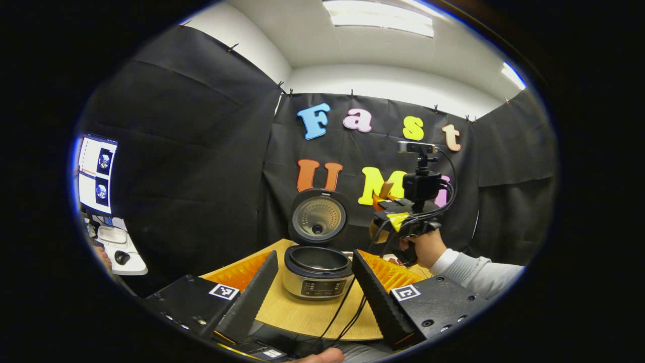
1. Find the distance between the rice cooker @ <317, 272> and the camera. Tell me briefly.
The depth of the rice cooker @ <317, 272> is 0.381 metres.
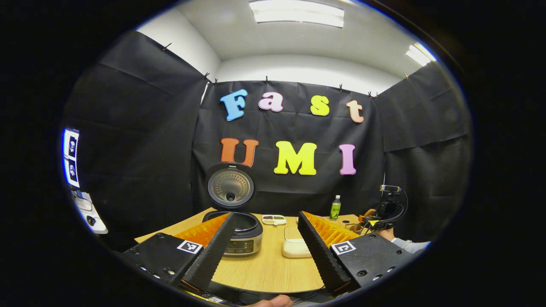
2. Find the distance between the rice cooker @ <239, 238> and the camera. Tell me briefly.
The depth of the rice cooker @ <239, 238> is 0.330 metres.
